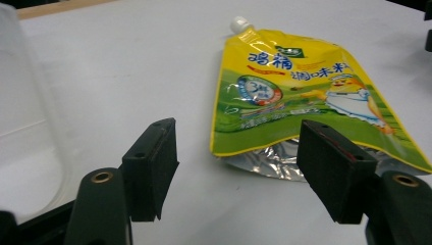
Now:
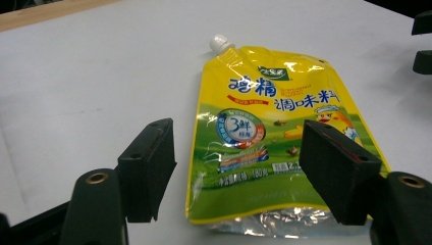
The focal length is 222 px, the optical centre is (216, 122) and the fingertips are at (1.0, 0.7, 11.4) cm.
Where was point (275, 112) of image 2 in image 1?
[291, 81]
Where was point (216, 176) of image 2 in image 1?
[238, 122]
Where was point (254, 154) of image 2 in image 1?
[272, 107]
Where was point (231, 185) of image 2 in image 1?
[252, 127]
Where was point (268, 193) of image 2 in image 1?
[287, 129]
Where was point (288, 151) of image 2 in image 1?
[305, 103]
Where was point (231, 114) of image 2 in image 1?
[251, 79]
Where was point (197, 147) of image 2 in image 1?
[220, 101]
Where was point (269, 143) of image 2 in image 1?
[286, 101]
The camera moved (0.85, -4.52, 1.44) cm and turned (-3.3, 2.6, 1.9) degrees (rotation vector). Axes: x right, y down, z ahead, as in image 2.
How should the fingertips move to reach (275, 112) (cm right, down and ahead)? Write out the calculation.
Match in image 1: (291, 81)
Lens distortion: small
Without the rotation = (291, 81) rotated by (3.3, -2.6, -1.9) degrees = (279, 66)
Parallax in y = 66 − 112 = -46 px
Pixels from centre = 66 − 122 = -56 px
Depth = (focal length × move down − pixels from centre × move ahead) ÷ parallax = (222 × (-4.52) − (-56) × 1.44) ÷ (-46) = (-1003.44 − (-80.64)) ÷ (-46) = -922.8 ÷ (-46) = 20.1 cm
Right of the camera = (x − centre x) × depth ÷ focal length = (275 − 216) × 20.1 ÷ 222 = 5.3 cm
Down from the camera = (y − centre y) × depth ÷ focal length = (112 − 122) × 20.1 ÷ 222 = -0.9 cm
Offset = (right, down, depth) − fingertips = (5.3, -0.9, 20.1) − (1.0, 0.7, 11.4) = (4.3, -1.6, 8.7) cm
Between the fingers? no
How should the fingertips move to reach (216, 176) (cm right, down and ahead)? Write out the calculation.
Match in image 1: (238, 122)
Lens distortion: small
Without the rotation = (238, 122) rotated by (3.3, -2.6, -1.9) degrees = (228, 109)
Parallax in y = 109 − 176 = -67 px
Pixels from centre = 109 − 122 = -13 px
Depth = (focal length × move down − pixels from centre × move ahead) ÷ parallax = (222 × (-4.52) − (-13) × 1.44) ÷ (-67) = (-1003.44 − (-18.72)) ÷ (-67) = -984.72 ÷ (-67) = 14.7 cm
Right of the camera = (x − centre x) × depth ÷ focal length = (216 − 216) × 14.7 ÷ 222 = 0.0 cm
Down from the camera = (y − centre y) × depth ÷ focal length = (176 − 122) × 14.7 ÷ 222 = 3.6 cm
Offset = (right, down, depth) − fingertips = (0.0, 3.6, 14.7) − (1.0, 0.7, 11.4) = (-1.0, 2.9, 3.3) cm
Between the fingers? no
